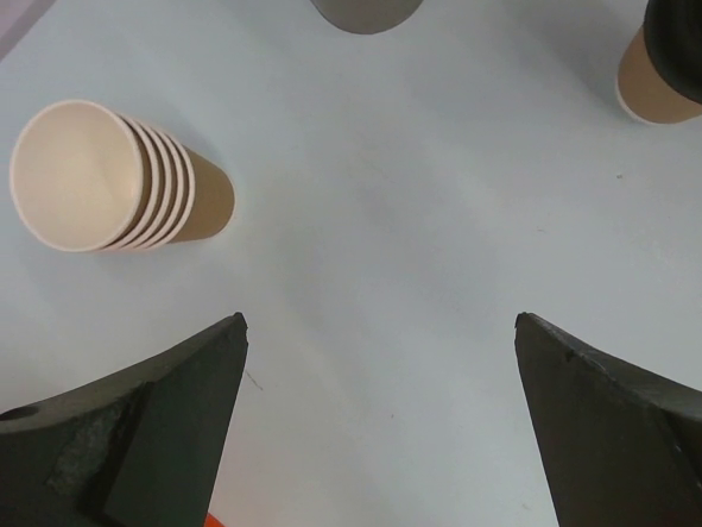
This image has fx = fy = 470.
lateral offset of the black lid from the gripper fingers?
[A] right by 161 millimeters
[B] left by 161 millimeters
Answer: [A]
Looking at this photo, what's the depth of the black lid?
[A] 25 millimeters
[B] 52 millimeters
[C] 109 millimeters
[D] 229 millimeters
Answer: [D]
